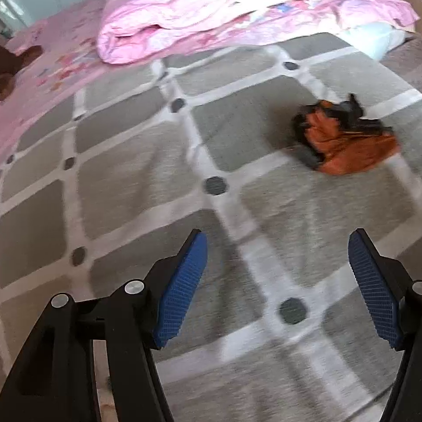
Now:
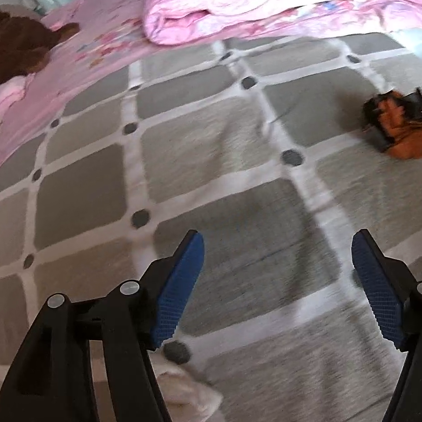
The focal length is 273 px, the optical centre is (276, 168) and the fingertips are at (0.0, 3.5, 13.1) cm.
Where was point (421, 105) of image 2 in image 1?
[356, 114]
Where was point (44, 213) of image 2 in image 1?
[3, 252]
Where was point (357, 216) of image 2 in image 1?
[284, 245]
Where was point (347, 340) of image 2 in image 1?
[277, 377]
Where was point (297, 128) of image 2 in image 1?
[222, 151]
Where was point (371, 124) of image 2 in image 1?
[297, 141]
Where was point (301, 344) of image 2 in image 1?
[230, 381]
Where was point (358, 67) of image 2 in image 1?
[296, 74]
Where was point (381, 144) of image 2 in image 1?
[312, 161]
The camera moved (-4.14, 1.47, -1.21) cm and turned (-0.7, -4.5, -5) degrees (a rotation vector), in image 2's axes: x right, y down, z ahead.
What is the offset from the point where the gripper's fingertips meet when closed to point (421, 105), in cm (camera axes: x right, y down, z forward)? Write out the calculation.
Same point in image 1: (356, 114)
Lens distortion: too large to triangulate
Estimated depth ≈ 18.8 cm
Right of the camera ≈ 11.4 cm
Down from the camera ≈ -4.9 cm
Offset = (right, down, depth) - fingertips = (11.4, -4.9, 18.8) - (0.0, 3.5, 13.1) = (11.4, -8.4, 5.7) cm
Would the fingertips close on that exact spot? no
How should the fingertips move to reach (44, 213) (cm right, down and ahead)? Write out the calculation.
Same point in image 1: (3, 252)
Lens distortion: too large to triangulate
Estimated depth ≈ 18.3 cm
Right of the camera ≈ -21.6 cm
Down from the camera ≈ 4.2 cm
Offset = (right, down, depth) - fingertips = (-21.6, 4.2, 18.3) - (0.0, 3.5, 13.1) = (-21.6, 0.7, 5.2) cm
Would the fingertips close on that exact spot? no
